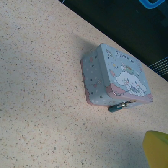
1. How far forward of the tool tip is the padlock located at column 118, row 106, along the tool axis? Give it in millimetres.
around 231 mm
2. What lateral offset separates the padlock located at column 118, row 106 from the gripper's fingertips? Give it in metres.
right 0.118 m
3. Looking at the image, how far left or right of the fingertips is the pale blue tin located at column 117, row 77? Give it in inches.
right 4.0 in
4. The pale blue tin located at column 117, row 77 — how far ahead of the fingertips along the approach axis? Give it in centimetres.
around 22.5 cm
